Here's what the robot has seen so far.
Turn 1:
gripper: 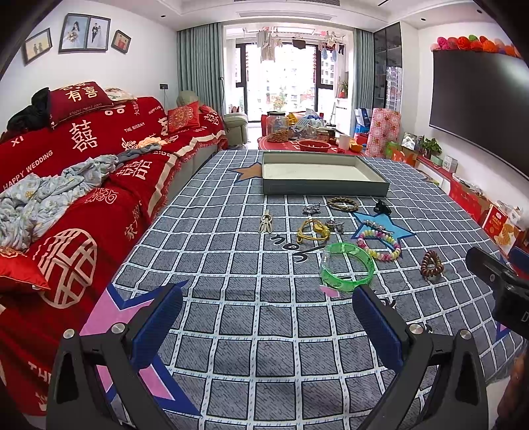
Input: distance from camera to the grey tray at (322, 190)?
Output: Its depth is about 40.3 cm.
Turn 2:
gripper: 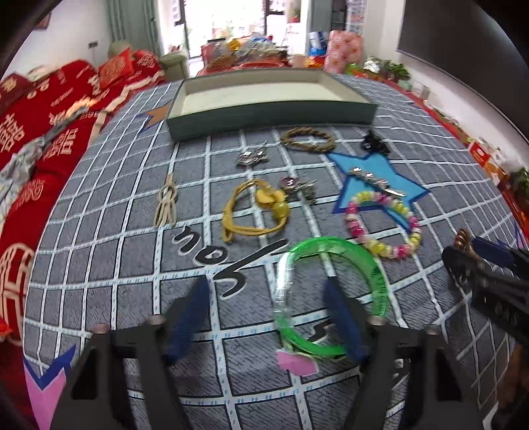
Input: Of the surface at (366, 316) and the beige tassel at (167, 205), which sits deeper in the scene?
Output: The farther one is the beige tassel at (167, 205).
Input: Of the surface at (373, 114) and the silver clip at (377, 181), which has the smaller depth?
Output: The silver clip at (377, 181) sits closer.
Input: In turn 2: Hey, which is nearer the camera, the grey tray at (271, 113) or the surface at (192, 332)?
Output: The surface at (192, 332) is the nearer one.
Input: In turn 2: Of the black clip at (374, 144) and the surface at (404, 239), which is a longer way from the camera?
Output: The black clip at (374, 144) is farther.
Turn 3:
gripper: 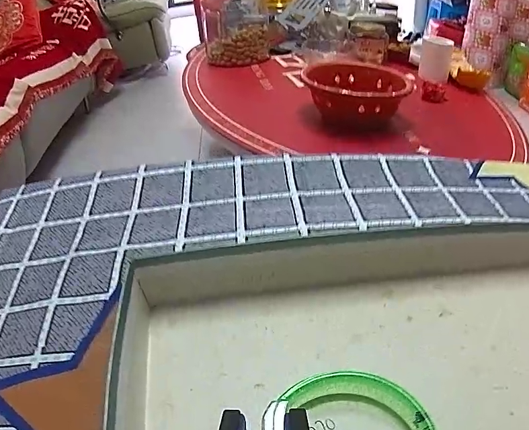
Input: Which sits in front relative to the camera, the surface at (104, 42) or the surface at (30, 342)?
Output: That would be the surface at (30, 342).
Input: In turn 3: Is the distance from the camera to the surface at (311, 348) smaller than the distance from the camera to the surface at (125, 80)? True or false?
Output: true
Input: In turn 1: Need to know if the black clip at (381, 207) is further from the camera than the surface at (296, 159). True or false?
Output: false
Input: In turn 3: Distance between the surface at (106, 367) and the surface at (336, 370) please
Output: The distance is about 11.4 cm.
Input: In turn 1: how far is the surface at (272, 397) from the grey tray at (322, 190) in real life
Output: 36.8 cm
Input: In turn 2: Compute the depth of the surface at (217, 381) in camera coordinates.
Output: Close to 8.7 cm.
